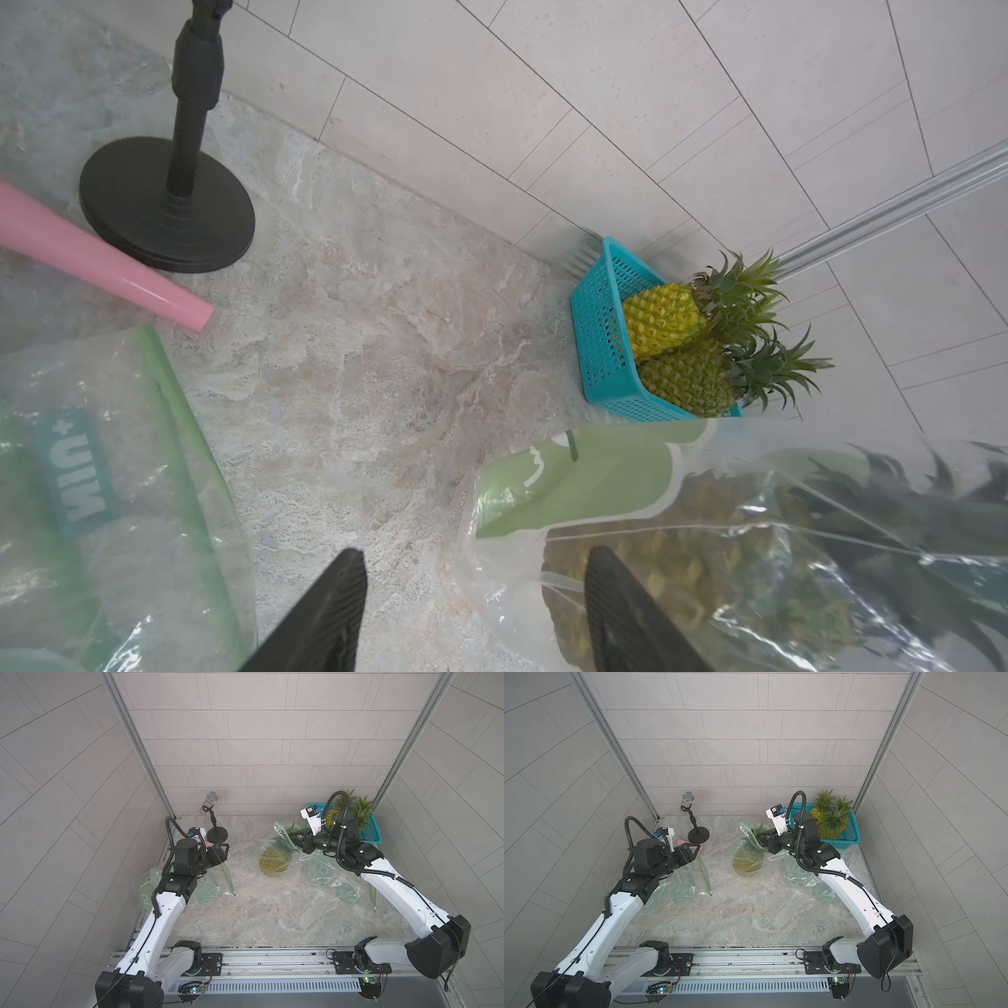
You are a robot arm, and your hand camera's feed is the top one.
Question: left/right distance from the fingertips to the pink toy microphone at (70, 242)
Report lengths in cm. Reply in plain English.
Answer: For the fingers to line up with the pink toy microphone at (70, 242), the hand should shift 25.8 centimetres to the left.

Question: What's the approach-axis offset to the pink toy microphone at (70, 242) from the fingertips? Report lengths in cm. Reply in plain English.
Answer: The along-axis distance from the fingertips to the pink toy microphone at (70, 242) works out to 18.5 centimetres.

